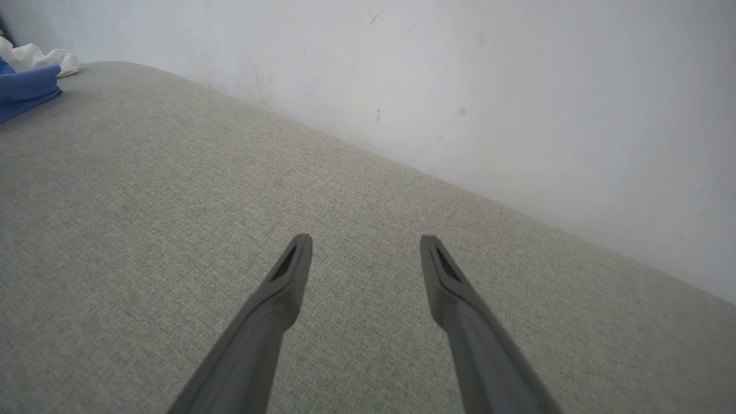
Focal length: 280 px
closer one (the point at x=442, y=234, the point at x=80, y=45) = The point at x=442, y=234.
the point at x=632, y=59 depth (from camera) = 0.266 m.
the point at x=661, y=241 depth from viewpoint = 0.331 m.
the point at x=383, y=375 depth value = 0.150 m.
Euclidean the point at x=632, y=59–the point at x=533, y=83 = 0.090 m.
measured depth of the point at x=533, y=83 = 0.322 m.
